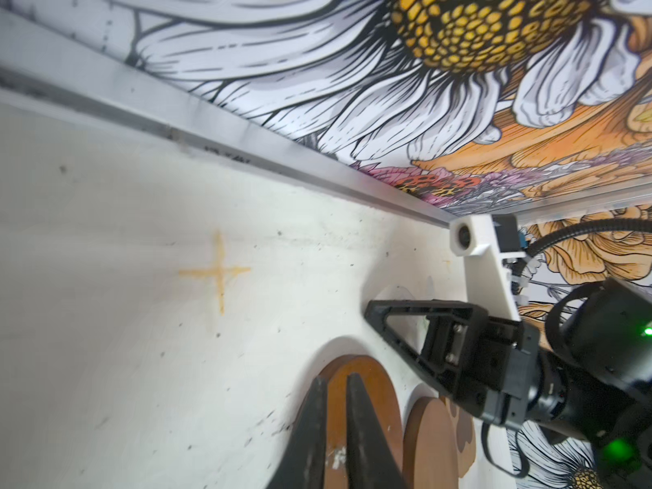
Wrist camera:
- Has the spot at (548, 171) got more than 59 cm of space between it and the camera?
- no
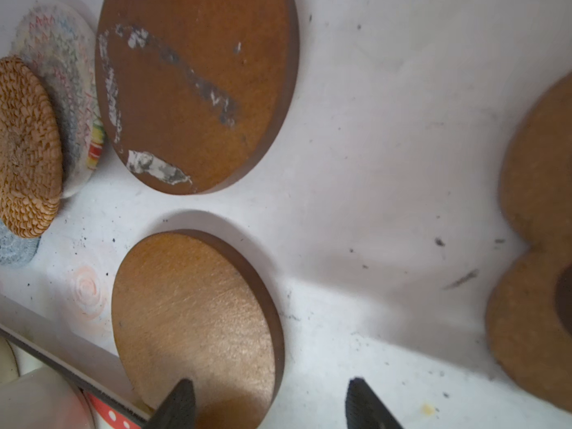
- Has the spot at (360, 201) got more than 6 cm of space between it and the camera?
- yes
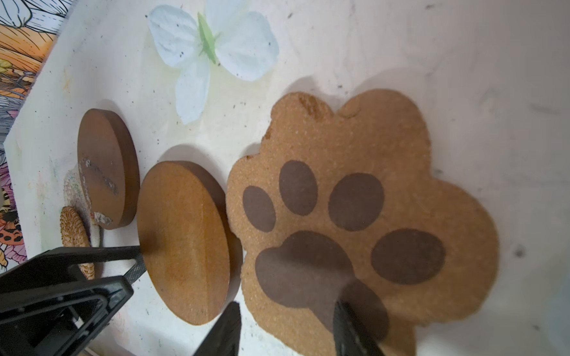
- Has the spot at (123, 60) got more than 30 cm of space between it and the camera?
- no
